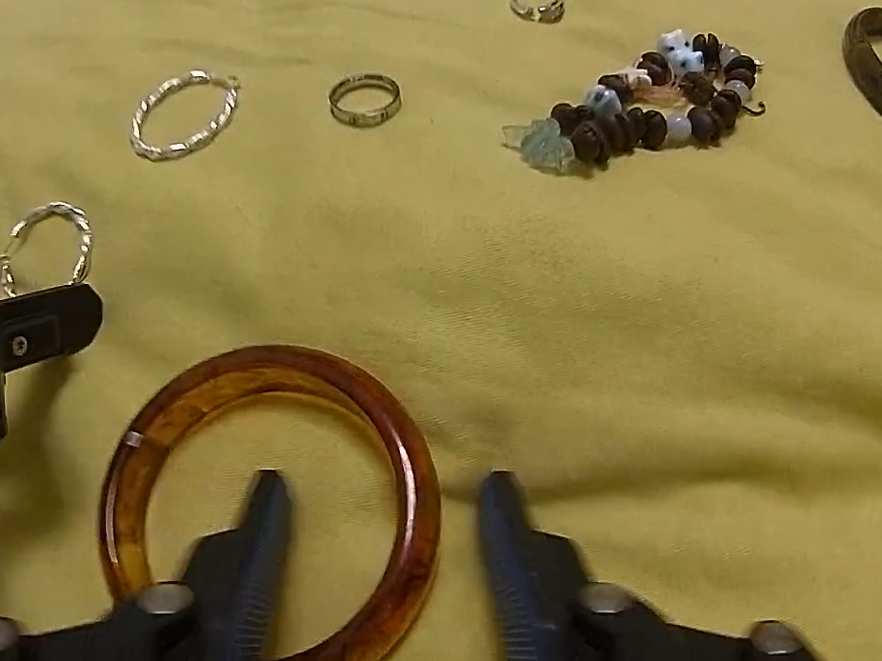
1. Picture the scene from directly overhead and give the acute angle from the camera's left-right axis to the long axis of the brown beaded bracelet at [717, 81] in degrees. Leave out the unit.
33
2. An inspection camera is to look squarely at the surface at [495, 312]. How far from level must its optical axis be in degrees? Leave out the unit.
90
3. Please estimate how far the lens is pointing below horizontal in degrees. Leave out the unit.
62
